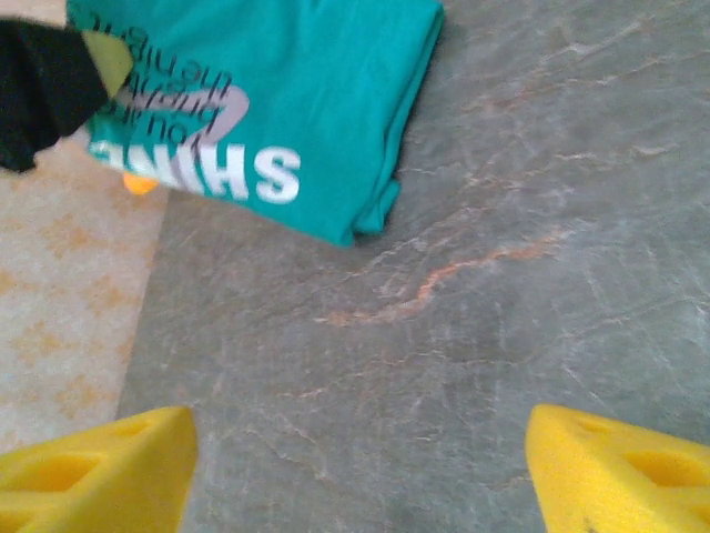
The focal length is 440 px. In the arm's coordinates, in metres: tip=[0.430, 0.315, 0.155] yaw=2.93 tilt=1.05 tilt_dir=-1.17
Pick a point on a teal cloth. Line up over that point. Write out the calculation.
Teal cloth: pixel (270, 106)
Where the gripper would land: (583, 418)
Error right in the image ≈ -0.126 m
Error up in the image ≈ 0.182 m
Image right, in the arm's axes = (cos(yaw), sin(yaw)) = (cos(2.93), sin(2.93)) = (-0.978, 0.210)
Image up, in the arm's axes = (-sin(yaw), cos(yaw)) = (-0.210, -0.978)
Move = error right × image right + error up × image up = -0.126 × (-0.978, 0.210) + 0.182 × (-0.210, -0.978) = (0.085, -0.204) m
Goal = tip + move = (0.430, 0.315) + (0.085, -0.204) = (0.515, 0.111) m
Length of the move = √(0.085² + (-0.204)²) = 0.221 m
Lined up to begin with (within 0.02 m)? 0.221 ≥ 0.02, so no
